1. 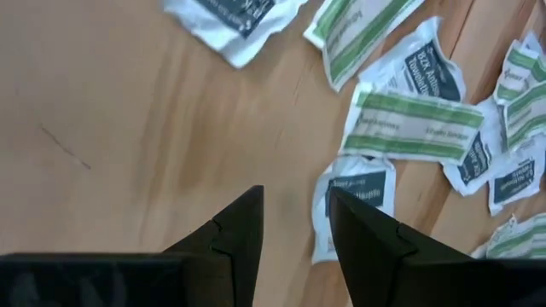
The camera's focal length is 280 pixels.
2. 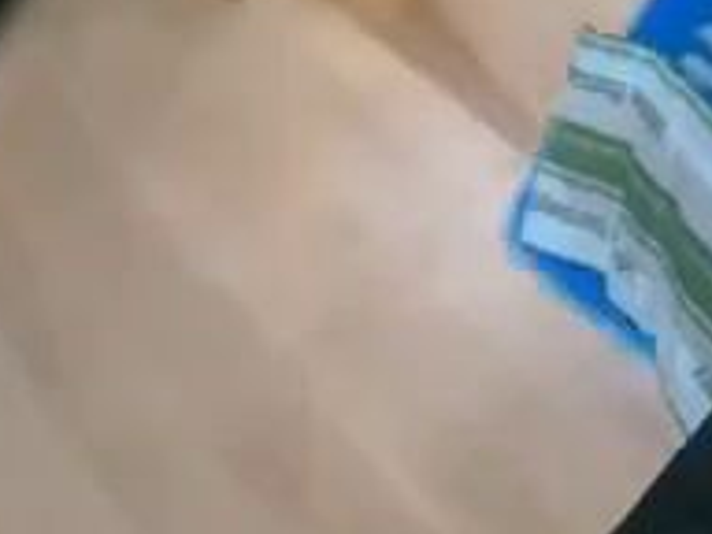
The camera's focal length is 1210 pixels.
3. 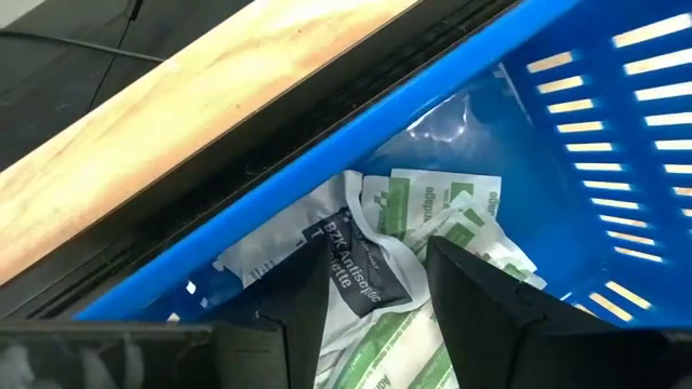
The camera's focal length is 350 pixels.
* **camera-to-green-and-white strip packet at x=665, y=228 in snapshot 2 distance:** 5.3 inches
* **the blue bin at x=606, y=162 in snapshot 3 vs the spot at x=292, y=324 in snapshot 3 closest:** the spot at x=292, y=324 in snapshot 3
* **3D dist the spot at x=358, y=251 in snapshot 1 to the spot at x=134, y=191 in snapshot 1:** 3.3 inches
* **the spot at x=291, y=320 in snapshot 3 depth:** 2.4 inches
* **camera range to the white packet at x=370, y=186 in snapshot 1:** 5.7 inches
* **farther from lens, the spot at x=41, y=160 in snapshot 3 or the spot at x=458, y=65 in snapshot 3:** the spot at x=41, y=160 in snapshot 3
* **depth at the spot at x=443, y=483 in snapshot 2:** 11.9 inches
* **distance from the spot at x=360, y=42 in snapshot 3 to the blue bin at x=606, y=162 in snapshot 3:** 3.3 inches
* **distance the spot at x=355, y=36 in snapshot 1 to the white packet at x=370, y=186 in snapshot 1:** 2.9 inches
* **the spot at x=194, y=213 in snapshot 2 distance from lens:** 15.7 inches
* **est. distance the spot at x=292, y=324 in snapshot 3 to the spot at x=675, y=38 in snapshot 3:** 3.9 inches
